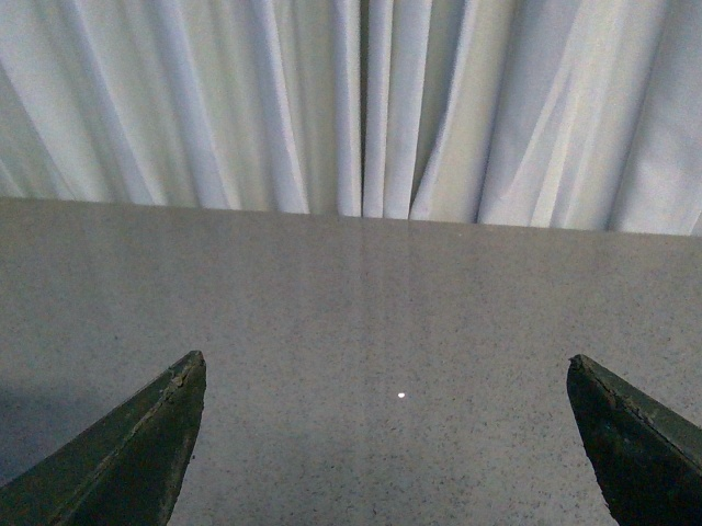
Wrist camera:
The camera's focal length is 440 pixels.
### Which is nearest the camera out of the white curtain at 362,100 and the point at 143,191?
the white curtain at 362,100

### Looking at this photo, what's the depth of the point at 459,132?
23.0 inches

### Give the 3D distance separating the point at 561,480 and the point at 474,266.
11.4 inches

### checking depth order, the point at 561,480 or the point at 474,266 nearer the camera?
the point at 561,480

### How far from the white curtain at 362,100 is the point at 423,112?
3.4 inches

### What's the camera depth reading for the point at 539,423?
13.9 inches

